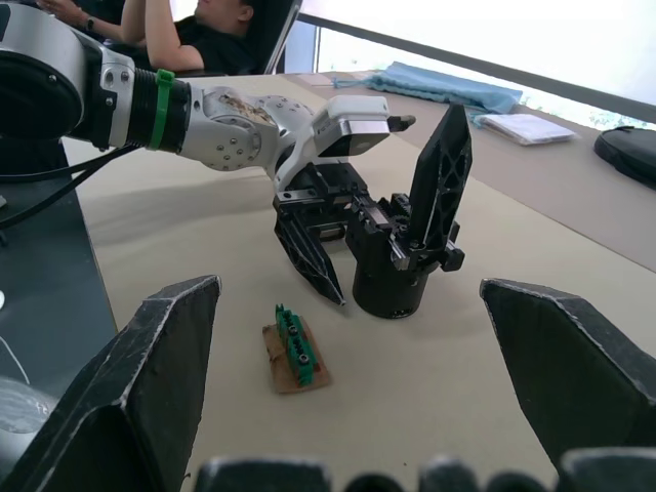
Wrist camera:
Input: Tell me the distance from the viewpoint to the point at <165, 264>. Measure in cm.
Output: 28.7 centimetres.
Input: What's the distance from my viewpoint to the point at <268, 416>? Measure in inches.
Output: 7.7 inches.
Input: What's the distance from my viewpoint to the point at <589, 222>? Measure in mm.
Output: 397 millimetres.
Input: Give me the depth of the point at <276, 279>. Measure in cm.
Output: 28.3 centimetres.
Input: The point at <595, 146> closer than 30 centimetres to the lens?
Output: No.
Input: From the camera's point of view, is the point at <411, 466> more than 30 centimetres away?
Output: No.
